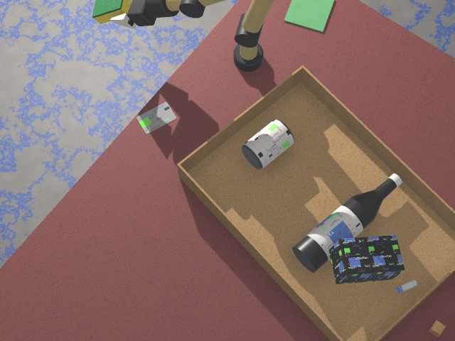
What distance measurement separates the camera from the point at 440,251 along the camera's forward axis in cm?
200.9

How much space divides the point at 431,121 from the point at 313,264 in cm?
50.0

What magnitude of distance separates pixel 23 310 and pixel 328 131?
836 mm

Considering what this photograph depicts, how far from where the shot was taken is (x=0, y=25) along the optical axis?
10.596 ft

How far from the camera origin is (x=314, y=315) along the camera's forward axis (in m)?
1.900

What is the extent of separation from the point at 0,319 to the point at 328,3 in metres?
1.138

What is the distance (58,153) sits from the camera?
119.07 inches

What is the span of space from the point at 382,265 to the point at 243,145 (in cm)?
43.5

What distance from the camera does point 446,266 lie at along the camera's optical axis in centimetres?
199.4

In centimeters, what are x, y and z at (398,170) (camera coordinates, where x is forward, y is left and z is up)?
(205.7, -40.5, 0.1)

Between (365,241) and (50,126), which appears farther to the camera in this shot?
(50,126)

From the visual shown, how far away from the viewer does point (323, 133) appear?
2127 millimetres

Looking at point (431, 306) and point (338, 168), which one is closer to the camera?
point (431, 306)

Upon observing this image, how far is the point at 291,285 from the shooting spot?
6.253ft

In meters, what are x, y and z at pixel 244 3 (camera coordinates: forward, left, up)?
(2.278, -0.044, 0.437)

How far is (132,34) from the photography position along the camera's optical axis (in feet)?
10.531

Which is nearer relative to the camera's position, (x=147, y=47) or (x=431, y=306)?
(x=431, y=306)
